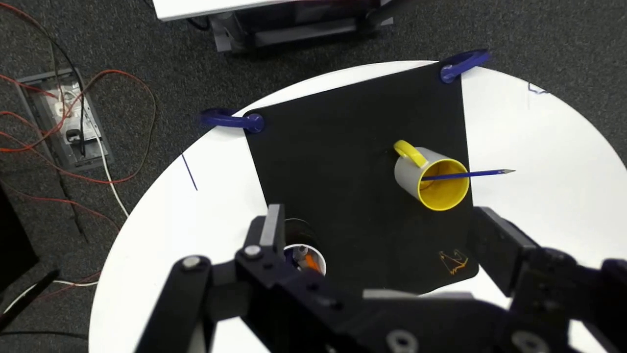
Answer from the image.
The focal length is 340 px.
Between the black mat at x=343, y=172 and the spot at pixel x=608, y=21, which is at greater depth? Answer in JSON. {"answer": "spot at pixel x=608, y=21"}
Looking at this photo, is the spot at pixel x=449, y=237 or the blue pencil at x=482, y=173 farther from where the picture was taken? Answer in JSON. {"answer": "spot at pixel x=449, y=237"}
Please determine whether the spot at pixel x=481, y=100 is closer to the camera than the spot at pixel x=615, y=60. Answer in JSON. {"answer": true}
I want to know how far the spot at pixel x=40, y=288 is from the camera. I need it in cm. Answer in JSON. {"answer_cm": 119.5}
Let me know the depth of the spot at pixel x=176, y=212. I need it in cm. Answer in JSON. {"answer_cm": 56.3}
The spot at pixel x=77, y=165 is how far from the camera, in cm? Answer in JSON. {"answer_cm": 122.0}
